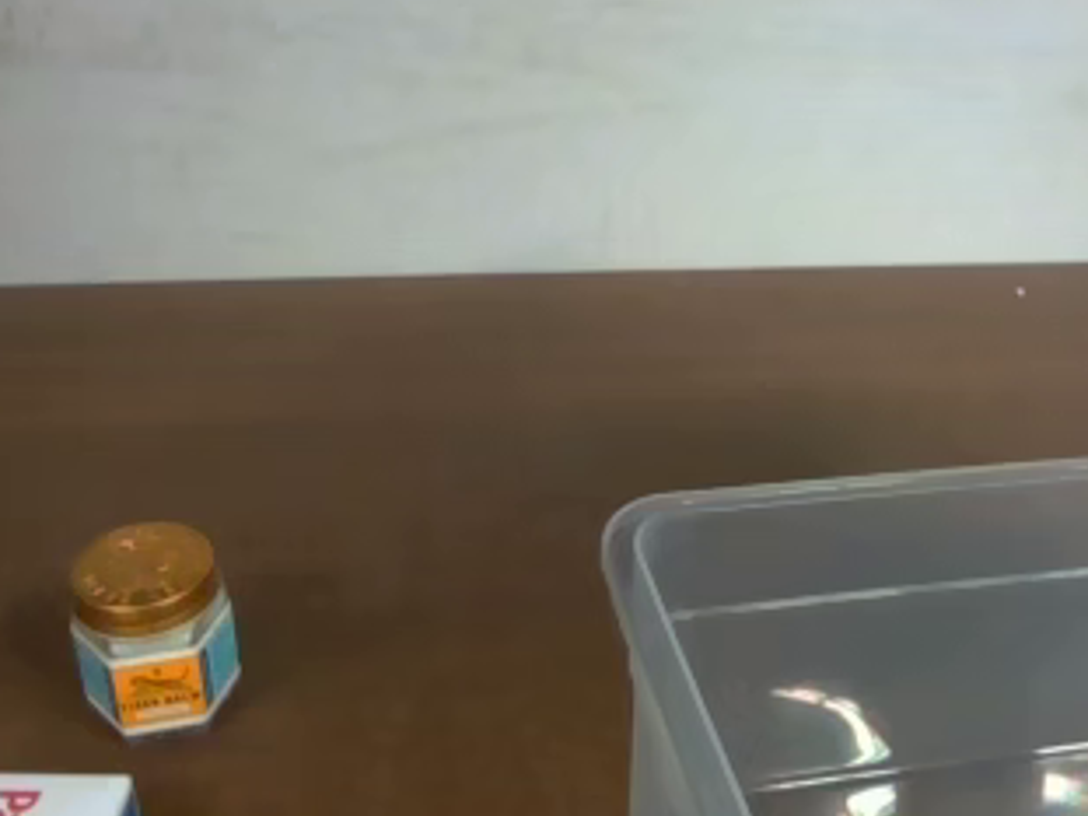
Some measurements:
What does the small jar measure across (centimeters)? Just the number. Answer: 4.2
